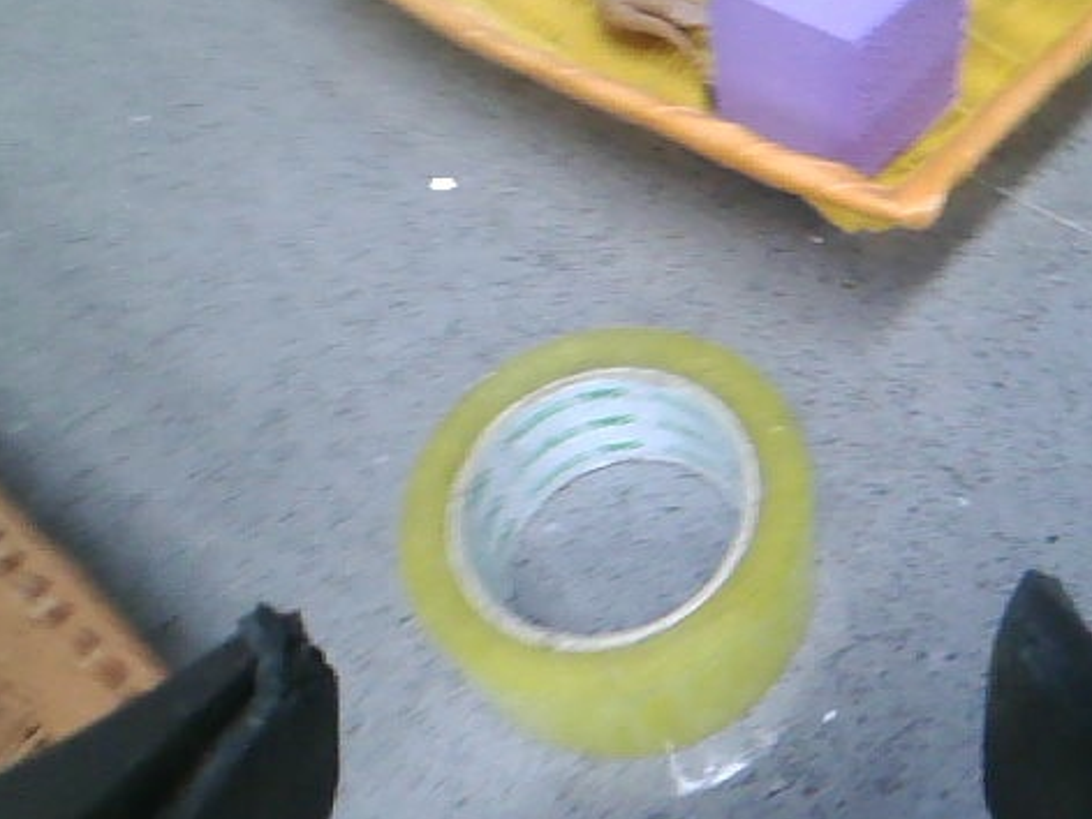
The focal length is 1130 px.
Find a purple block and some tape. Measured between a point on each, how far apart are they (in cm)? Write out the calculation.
Purple block: at (836, 42), depth ≈ 33.4 cm
Tape: at (588, 401), depth ≈ 32.9 cm
Gap across the image ≈ 12.8 cm
Depth gap = 33.4 − 32.9 = 0.5 cm
Straight-line distance = √(gap across the image² + depth gap²) = √(12.8² + 0.5²) = 12.8 cm
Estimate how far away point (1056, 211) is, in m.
0.384
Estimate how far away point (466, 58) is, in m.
0.465
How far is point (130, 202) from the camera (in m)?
0.449
